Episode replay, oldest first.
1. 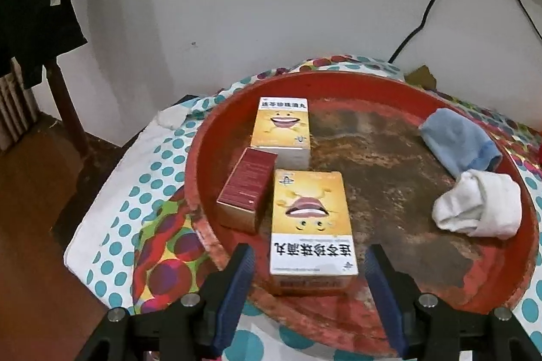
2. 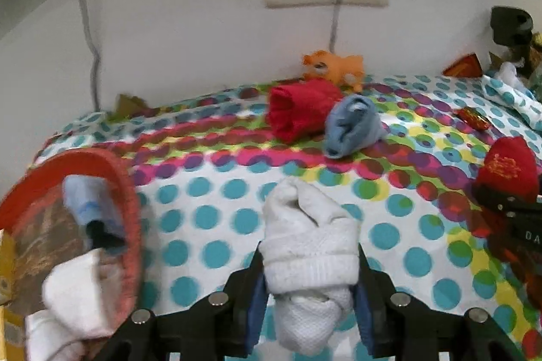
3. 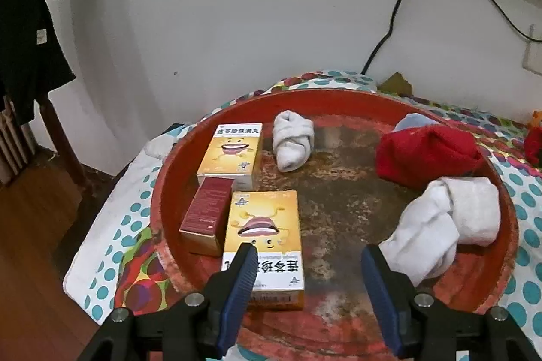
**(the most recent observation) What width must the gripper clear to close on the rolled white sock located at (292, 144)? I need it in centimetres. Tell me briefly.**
Somewhere near 4.2 centimetres.

